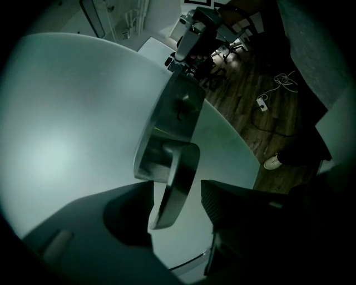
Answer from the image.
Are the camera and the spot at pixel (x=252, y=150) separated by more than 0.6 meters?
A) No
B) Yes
B

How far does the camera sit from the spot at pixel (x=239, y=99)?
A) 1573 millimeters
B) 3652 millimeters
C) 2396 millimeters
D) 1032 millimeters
D

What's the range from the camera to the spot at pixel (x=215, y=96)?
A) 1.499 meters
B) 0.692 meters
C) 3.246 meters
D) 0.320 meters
A

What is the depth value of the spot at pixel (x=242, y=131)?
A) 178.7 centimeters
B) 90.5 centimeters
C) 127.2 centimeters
B

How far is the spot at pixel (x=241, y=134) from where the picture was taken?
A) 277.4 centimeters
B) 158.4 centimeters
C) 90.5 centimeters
C

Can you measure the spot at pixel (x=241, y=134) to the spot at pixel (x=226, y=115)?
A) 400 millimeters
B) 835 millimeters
A

